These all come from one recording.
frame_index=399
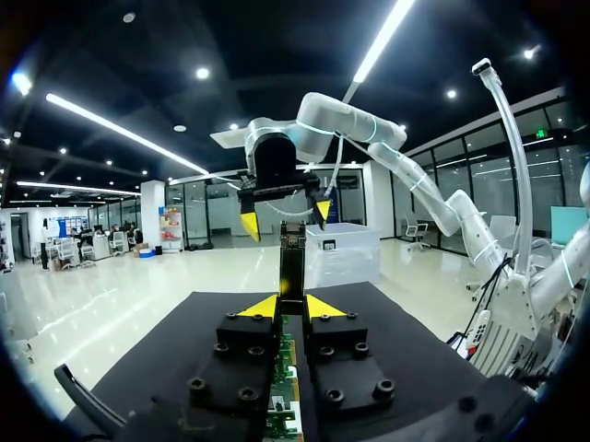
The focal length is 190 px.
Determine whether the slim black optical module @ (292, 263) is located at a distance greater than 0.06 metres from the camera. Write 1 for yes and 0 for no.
1
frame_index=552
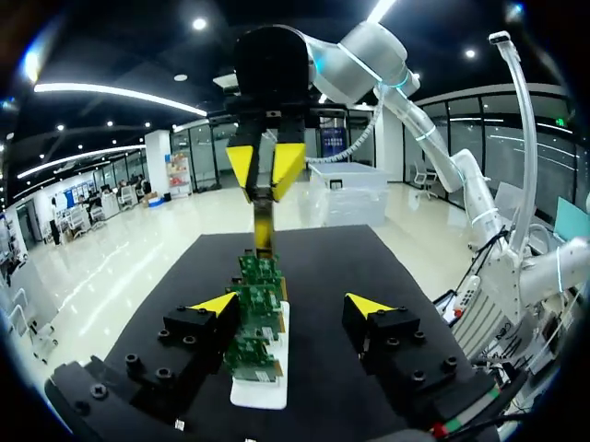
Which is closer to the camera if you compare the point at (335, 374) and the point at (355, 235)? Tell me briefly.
The point at (335, 374) is the nearer one.
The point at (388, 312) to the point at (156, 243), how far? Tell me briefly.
Roughly 3.27 metres in a straight line.
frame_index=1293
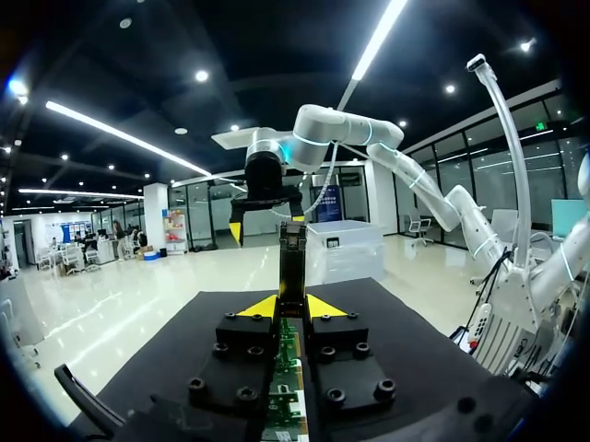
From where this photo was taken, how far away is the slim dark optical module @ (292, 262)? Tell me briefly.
About 0.11 metres.
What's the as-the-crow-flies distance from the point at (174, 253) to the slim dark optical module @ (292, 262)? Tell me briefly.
Around 6.27 metres, point to point.
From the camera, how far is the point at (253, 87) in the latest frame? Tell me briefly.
Estimated at 2.16 metres.
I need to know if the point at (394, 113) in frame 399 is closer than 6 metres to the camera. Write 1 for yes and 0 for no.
1
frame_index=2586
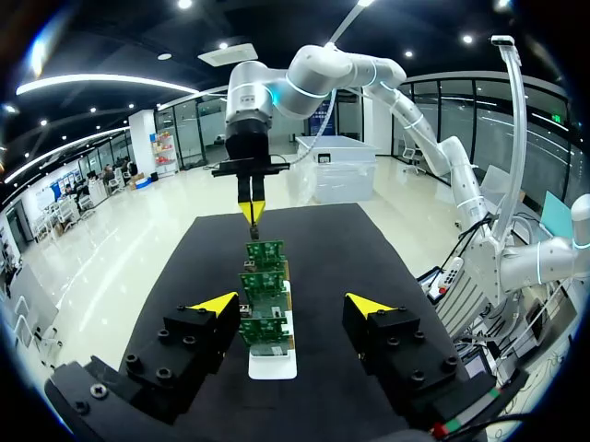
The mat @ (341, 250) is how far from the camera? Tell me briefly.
Maybe 0.54 metres.
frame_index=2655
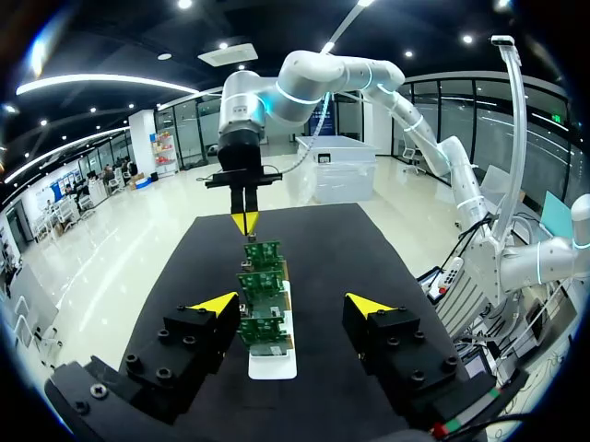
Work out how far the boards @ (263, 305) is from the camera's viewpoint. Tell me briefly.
The boards @ (263, 305) sit about 0.29 metres away.
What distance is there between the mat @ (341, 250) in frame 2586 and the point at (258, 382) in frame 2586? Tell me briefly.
I get 0.40 metres.
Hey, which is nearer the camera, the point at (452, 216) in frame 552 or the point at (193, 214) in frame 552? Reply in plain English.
The point at (452, 216) in frame 552, by the look of it.
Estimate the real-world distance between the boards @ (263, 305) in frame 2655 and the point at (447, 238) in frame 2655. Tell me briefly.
Best guess: 2.41 metres.
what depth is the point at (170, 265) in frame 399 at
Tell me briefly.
Close to 3.74 metres.
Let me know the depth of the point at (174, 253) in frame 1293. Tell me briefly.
About 5.06 metres from the camera.
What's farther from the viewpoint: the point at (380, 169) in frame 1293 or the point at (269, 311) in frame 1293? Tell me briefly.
Probably the point at (380, 169) in frame 1293.
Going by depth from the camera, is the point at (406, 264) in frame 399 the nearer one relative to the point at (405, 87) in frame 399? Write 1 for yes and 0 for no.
0
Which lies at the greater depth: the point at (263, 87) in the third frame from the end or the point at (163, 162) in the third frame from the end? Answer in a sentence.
I'd go with the point at (163, 162) in the third frame from the end.
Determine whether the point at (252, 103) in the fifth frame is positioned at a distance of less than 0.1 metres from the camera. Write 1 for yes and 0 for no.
0
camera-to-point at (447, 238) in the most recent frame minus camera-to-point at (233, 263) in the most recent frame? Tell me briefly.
Around 1.31 metres deeper.
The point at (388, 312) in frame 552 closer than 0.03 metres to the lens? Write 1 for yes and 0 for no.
0
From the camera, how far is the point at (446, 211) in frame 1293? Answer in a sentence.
The camera is 0.57 metres from the point at (446, 211) in frame 1293.
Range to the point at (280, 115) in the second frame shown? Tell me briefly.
It's roughly 0.18 metres from the lens.
